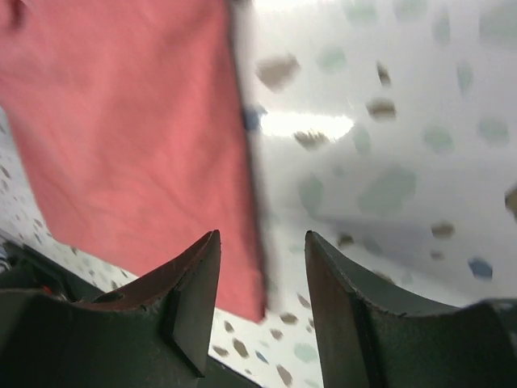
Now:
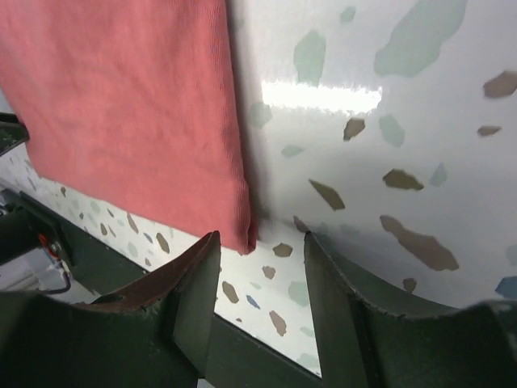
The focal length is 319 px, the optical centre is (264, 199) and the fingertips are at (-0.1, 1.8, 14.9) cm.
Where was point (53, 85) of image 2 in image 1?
[89, 182]
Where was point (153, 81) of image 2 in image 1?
[182, 191]
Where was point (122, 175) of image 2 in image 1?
[145, 253]
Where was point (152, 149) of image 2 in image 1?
[177, 239]
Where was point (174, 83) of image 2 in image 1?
[201, 195]
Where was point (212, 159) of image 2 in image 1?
[231, 252]
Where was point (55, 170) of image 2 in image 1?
[72, 237]
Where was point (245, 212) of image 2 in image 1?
[258, 290]
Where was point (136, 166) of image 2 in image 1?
[161, 249]
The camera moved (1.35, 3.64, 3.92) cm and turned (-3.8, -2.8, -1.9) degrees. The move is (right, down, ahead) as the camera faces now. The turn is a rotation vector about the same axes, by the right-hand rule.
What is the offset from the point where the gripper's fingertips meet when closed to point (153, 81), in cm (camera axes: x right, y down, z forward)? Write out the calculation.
Match in image 1: (182, 191)
Lens distortion: small
With the camera's turn undone = (182, 191) rotated by (3.8, 2.8, 1.9) degrees = (199, 168)
Shift in y = 168 - 81 = 87 px
Pixels from centre = 168 - 199 = -31 px
Depth = (focal length · move down - pixels from centre · move ahead) / shift = (319 · 3.64 - (-31) · 3.92) / 87 = (1161.16 - (-121.52)) / 87 = 1282.68 / 87 = 14.7 cm
Right of the camera = (x - centre x) · depth / focal length = (153 - 264) · 14.7 / 319 = -5.1 cm
Down from the camera = (y - centre y) · depth / focal length = (81 - 199) · 14.7 / 319 = -5.4 cm
From the fingertips = (right, down, depth) - fingertips = (-5.1, -5.4, 14.7) - (-0.1, 1.8, 14.9) = (-5.0, -7.2, -0.2) cm
Between the fingers? no
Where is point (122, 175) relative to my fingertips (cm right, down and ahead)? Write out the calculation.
Match in image 1: (145, 253)
Lens distortion: small
With the camera's turn undone = (145, 253) rotated by (3.8, 2.8, 1.9) degrees = (162, 227)
Shift in y = 227 - 175 = 52 px
Pixels from centre = 227 - 199 = 28 px
Depth = (focal length · move down - pixels from centre · move ahead) / shift = (319 · 3.64 - 28 · 3.92) / 52 = (1161.16 - 109.76) / 52 = 1051.4 / 52 = 20.2 cm
Right of the camera = (x - centre x) · depth / focal length = (122 - 264) · 20.2 / 319 = -9.0 cm
Down from the camera = (y - centre y) · depth / focal length = (175 - 199) · 20.2 / 319 = -1.5 cm
From the fingertips = (right, down, depth) - fingertips = (-9.0, -1.5, 20.2) - (-0.1, 1.8, 14.9) = (-8.9, -3.3, 5.3) cm
Between the fingers? no
